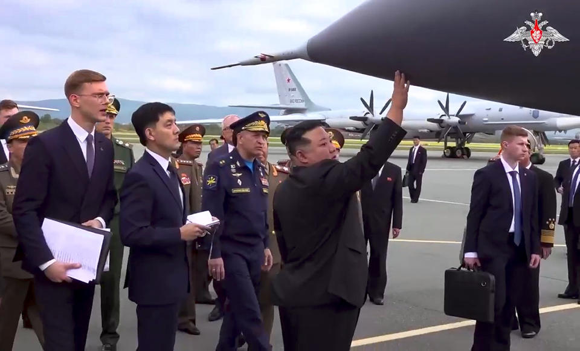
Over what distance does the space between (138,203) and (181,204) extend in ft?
0.98

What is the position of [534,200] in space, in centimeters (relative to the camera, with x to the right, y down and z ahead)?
(183, 18, 440)

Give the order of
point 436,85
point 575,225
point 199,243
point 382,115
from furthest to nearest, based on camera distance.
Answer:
point 382,115 > point 575,225 > point 199,243 > point 436,85

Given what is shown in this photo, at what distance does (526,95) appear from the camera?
2520 millimetres

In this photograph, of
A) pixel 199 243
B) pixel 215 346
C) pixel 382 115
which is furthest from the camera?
pixel 382 115

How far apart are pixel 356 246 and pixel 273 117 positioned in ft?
145

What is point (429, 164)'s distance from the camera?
29.0 metres

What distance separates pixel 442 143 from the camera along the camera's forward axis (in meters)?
66.2

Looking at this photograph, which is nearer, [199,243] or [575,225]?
[199,243]

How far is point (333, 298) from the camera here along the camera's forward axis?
2719mm

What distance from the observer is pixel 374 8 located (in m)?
2.67

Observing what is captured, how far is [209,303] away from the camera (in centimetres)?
594

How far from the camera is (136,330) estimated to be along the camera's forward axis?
196 inches

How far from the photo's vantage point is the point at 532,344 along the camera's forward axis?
4789 mm

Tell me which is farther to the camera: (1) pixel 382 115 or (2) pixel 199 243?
(1) pixel 382 115

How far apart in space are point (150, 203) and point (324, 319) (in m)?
1.06

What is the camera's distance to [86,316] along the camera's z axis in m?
3.10

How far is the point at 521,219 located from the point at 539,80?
7.06 feet

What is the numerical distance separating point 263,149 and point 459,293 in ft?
5.53

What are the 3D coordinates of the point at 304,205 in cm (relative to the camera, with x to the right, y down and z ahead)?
(7, 14, 273)

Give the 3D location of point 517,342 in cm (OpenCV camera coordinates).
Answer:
(187, 137, 485)

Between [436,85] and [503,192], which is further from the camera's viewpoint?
[503,192]

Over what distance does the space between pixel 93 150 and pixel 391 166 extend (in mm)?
4051
